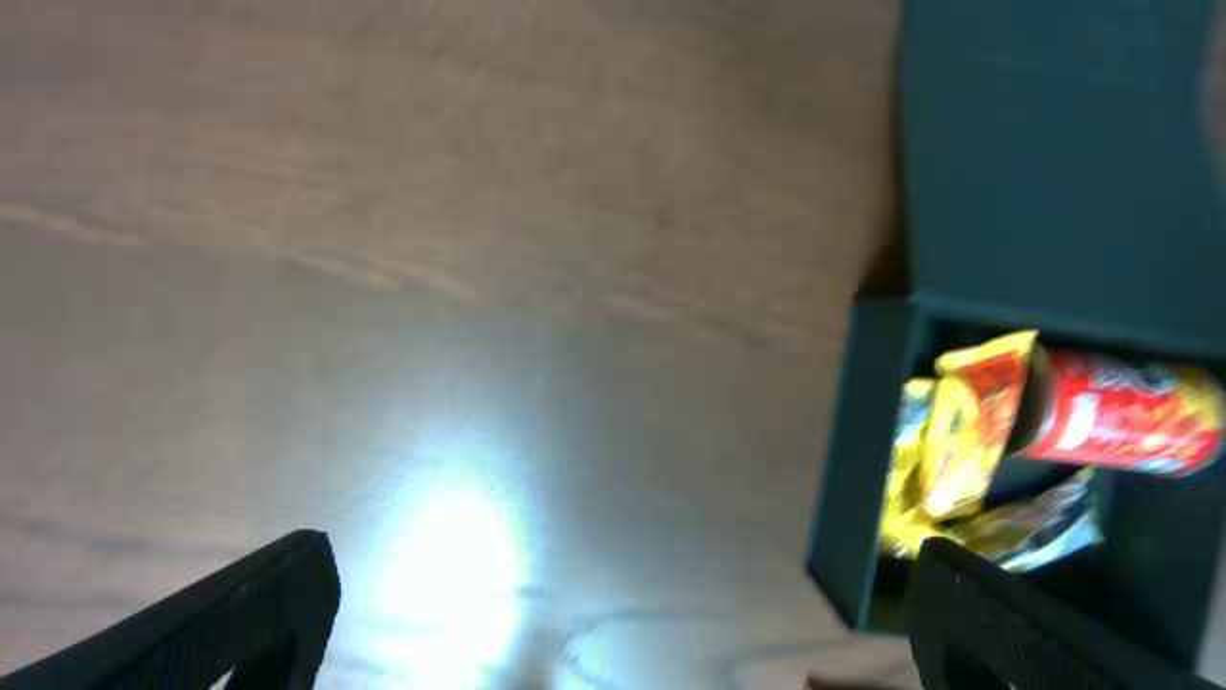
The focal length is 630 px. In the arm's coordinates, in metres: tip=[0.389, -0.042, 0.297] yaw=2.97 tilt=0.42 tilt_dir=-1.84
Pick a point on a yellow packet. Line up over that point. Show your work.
Yellow packet: at (977, 395)
Going straight down, the gripper lands at: (593, 377)
Error right in the picture ≈ 0.220 m
Error up in the picture ≈ -0.005 m
Picture right, in the arm's axes = (cos(yaw), sin(yaw)) = (cos(2.97), sin(2.97)) = (-0.985, 0.171)
Picture up, in the arm's axes = (-sin(yaw), cos(yaw)) = (-0.171, -0.985)
Move = error right × picture right + error up × picture up = 0.220 × (-0.985, 0.171) + (-0.005) × (-0.171, -0.985) = (-0.216, 0.043) m
Target = tip + move = (0.389, -0.042) + (-0.216, 0.043) = (0.173, 0.001) m
Length of the move = √((-0.216)² + 0.043²) = 0.220 m
Lined up to begin with (within 0.02 m)? 0.220 ≥ 0.02, so no
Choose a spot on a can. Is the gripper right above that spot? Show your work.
Can: at (1117, 414)
Going straight down, the gripper lands at: (593, 377)
Error right in the picture ≈ 0.286 m
Error up in the picture ≈ -0.012 m
Picture right, in the arm's axes = (cos(yaw), sin(yaw)) = (cos(2.97), sin(2.97)) = (-0.985, 0.171)
Picture up, in the arm's axes = (-sin(yaw), cos(yaw)) = (-0.171, -0.985)
Move = error right × picture right + error up × picture up = 0.286 × (-0.985, 0.171) + (-0.012) × (-0.171, -0.985) = (-0.280, 0.061) m
Target = tip + move = (0.389, -0.042) + (-0.280, 0.061) = (0.109, 0.019) m
Length of the move = √((-0.280)² + 0.061²) = 0.287 m
Lined up (within 0.02 m)? 0.287 ≥ 0.02, so no
